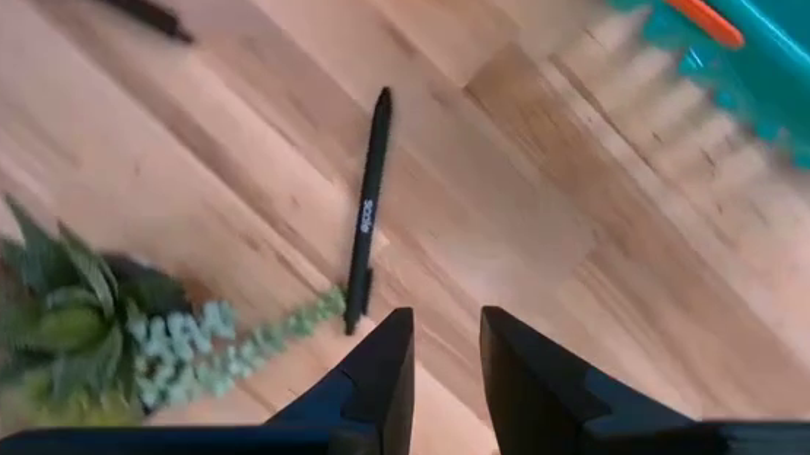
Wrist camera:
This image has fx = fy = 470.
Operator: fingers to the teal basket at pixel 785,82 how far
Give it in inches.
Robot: 6.0 inches.
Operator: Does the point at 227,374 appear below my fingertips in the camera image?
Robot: Yes.
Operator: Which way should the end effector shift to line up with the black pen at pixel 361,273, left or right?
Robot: Left.
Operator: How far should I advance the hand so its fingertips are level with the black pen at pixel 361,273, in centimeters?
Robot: 15.8 centimeters.
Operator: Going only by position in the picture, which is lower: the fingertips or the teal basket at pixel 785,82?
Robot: The fingertips.
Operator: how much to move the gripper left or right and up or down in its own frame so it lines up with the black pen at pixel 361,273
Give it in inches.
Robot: Left: 1.5 inches and down: 2.3 inches.
